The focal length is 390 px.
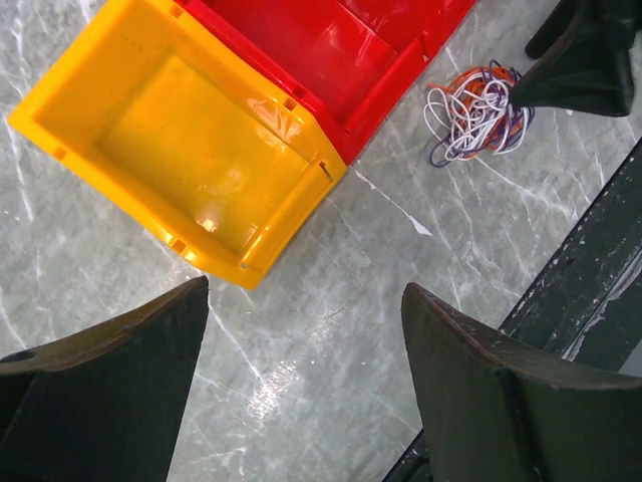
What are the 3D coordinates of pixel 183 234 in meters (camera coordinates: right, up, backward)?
(-0.086, 0.006, -0.247)

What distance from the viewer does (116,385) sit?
0.276ft

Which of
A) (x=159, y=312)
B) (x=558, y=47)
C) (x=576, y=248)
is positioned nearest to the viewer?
(x=159, y=312)

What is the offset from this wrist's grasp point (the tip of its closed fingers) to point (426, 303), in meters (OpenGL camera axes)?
(0.038, 0.000, 0.031)

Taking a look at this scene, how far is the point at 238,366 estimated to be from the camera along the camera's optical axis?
327 millimetres

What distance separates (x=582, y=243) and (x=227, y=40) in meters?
0.347

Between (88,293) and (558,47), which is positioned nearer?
(558,47)

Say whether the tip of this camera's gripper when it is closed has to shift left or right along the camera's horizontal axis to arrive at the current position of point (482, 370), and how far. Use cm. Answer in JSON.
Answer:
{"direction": "right", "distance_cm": 3.7}

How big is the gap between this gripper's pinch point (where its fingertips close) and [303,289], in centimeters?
18.3

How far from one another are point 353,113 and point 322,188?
2.31 inches

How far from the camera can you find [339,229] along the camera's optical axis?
13.12 inches

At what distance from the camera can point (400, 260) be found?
341 millimetres

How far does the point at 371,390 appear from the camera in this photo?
342mm

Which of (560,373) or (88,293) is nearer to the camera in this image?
(560,373)

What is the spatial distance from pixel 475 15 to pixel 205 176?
0.273 metres

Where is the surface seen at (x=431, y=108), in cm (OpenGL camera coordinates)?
(9.7, 11.7, -33.9)

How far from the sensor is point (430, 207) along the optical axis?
1.123 feet

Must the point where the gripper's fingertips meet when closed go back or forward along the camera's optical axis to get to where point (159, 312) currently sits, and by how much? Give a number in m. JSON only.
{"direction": "back", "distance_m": 0.042}

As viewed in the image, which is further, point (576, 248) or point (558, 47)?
point (576, 248)

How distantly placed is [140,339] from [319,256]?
24.2 cm

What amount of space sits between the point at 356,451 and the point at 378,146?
0.872ft

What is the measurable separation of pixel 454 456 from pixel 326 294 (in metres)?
0.245

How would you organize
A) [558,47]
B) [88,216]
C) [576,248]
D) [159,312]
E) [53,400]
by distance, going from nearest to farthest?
1. [53,400]
2. [159,312]
3. [558,47]
4. [88,216]
5. [576,248]

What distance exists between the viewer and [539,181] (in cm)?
35.4

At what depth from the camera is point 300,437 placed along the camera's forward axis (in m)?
0.335

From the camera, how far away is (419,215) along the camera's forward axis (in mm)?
341

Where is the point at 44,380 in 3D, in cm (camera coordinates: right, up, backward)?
(-4.4, -2.2, -6.2)
